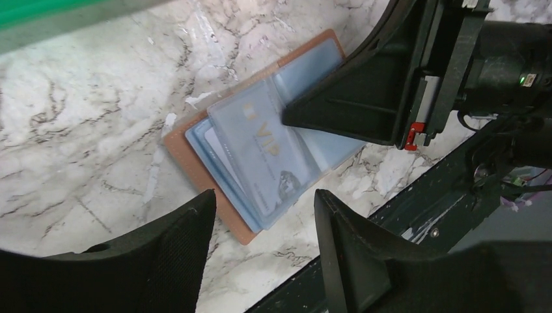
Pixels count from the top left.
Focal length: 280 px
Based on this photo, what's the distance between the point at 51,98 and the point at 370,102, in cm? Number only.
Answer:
19.4
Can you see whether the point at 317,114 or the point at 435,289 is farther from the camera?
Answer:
point at 317,114
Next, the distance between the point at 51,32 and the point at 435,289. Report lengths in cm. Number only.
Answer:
20.5
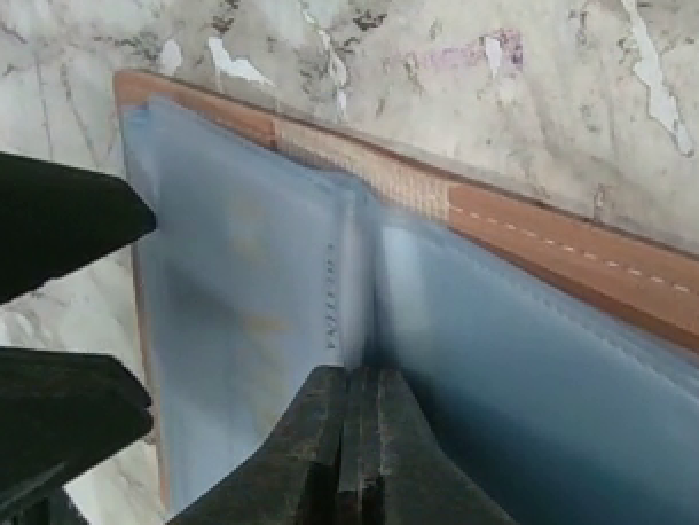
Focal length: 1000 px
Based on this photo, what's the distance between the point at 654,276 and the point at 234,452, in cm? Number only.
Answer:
10.9
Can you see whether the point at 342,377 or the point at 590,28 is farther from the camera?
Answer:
point at 342,377
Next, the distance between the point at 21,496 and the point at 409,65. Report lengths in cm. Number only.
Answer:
8.7
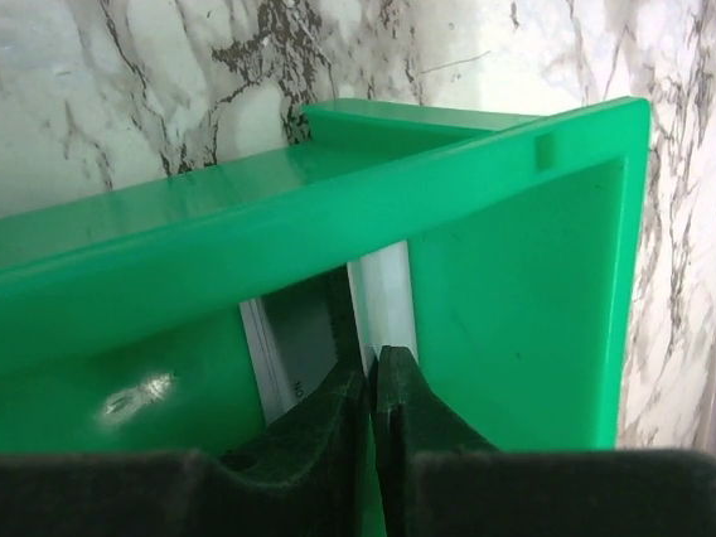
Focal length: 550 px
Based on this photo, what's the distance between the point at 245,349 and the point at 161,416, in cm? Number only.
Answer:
2.8
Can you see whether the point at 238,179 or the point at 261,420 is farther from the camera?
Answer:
point at 261,420
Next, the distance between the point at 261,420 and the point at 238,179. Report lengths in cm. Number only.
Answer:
8.0
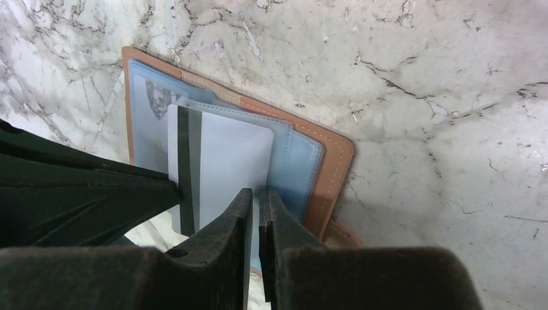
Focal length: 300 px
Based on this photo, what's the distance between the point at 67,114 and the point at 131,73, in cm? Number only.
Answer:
15.0
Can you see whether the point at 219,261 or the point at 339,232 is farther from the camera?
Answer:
point at 339,232
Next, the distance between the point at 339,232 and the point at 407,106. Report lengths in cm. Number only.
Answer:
6.4
